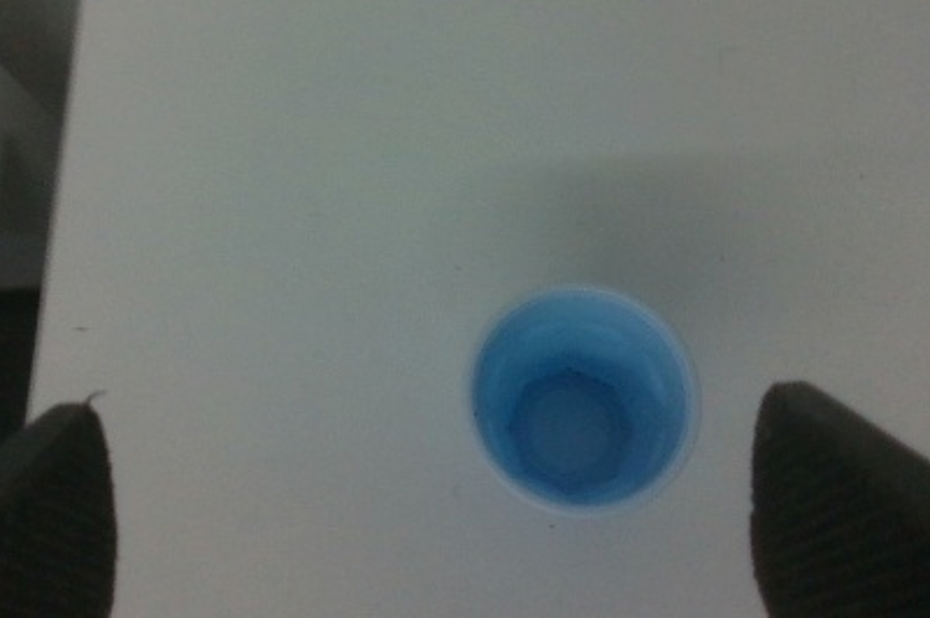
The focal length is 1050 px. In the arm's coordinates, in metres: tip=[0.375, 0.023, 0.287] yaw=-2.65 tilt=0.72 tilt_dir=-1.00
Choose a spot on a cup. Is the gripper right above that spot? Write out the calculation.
Cup: pixel (582, 396)
Where the gripper would land: (484, 532)
Offset right in the image ~ 0.040 m
Offset up in the image ~ 0.048 m
Image right, in the arm's axes = (cos(yaw), sin(yaw)) = (cos(-2.65), sin(-2.65)) = (-0.882, -0.472)
Image up, in the arm's axes = (-sin(yaw), cos(yaw)) = (0.472, -0.882)
Move = offset right * image right + offset up * image up = 0.040 * (-0.882, -0.472) + 0.048 * (0.472, -0.882) = (-0.013, -0.061) m
New position = tip + move = (0.375, 0.023) + (-0.013, -0.061) = (0.362, -0.038) m
Distance to move = sqrt((-0.013)**2 + (-0.061)**2) = 0.062 m
Lined up (within 0.02 m)? 0.062 >= 0.02, so no
